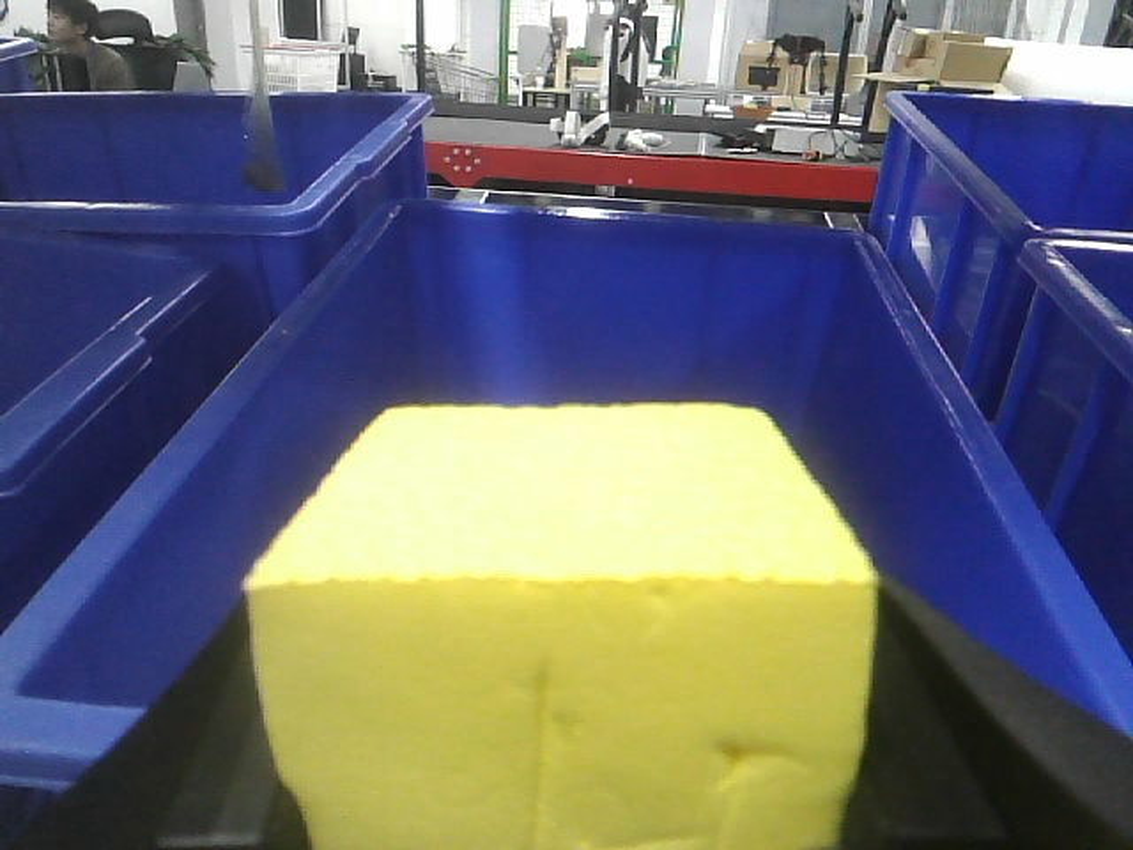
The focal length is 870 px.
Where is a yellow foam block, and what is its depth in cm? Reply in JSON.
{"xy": [549, 627], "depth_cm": 7.5}
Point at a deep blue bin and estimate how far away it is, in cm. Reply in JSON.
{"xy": [119, 337], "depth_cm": 45.9}
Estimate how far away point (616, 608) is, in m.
0.07
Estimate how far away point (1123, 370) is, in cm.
47.4
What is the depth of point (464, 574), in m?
0.07
